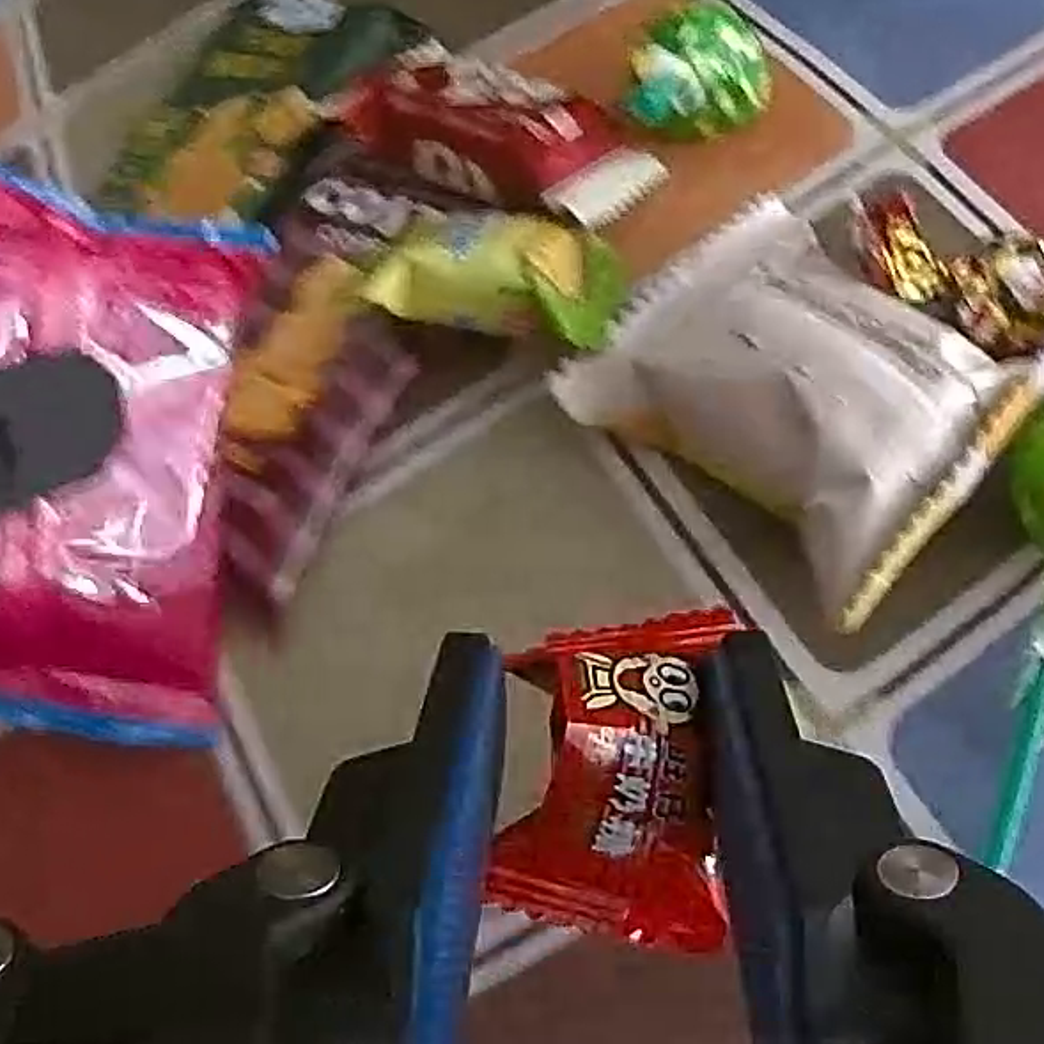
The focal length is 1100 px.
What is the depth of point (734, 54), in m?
0.188
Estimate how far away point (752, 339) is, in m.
0.145
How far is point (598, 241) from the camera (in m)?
0.180
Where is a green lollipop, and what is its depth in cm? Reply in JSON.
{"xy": [699, 64], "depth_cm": 18.7}
